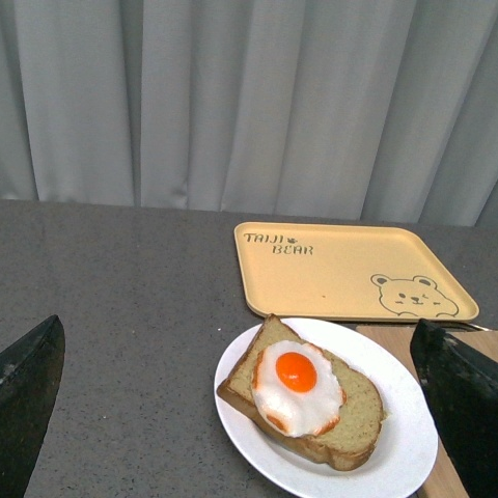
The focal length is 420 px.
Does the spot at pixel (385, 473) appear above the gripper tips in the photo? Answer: Nope.
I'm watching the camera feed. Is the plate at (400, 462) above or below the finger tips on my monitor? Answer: Below.
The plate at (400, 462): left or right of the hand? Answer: right
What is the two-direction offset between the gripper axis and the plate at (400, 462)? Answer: 16.3 cm to the right, 25.4 cm down.
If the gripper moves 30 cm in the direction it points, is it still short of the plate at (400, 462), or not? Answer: Nope.
